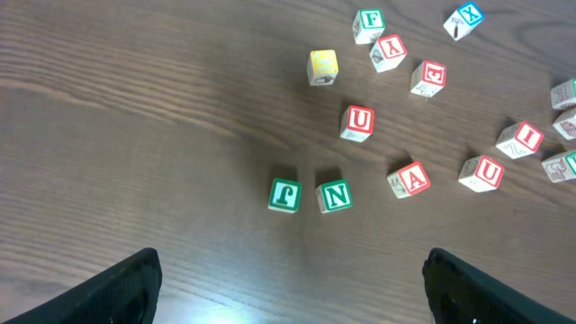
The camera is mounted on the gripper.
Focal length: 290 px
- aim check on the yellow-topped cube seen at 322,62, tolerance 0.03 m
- no
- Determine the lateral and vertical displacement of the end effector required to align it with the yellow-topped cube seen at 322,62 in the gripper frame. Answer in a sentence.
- To line the gripper up with the yellow-topped cube seen at 322,62 in its own frame, it should move 0.039 m to the right and 0.026 m up.
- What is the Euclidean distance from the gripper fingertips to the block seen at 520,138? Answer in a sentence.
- The gap between the jaw tips and the block seen at 520,138 is about 0.378 m.
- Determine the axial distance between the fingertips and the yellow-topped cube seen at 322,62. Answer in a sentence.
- The axial distance from the jaws to the yellow-topped cube seen at 322,62 is 0.292 m.
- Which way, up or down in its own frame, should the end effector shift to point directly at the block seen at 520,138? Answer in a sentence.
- In the end effector's frame, pointing straight at the block seen at 520,138 requires the gripper to move down.
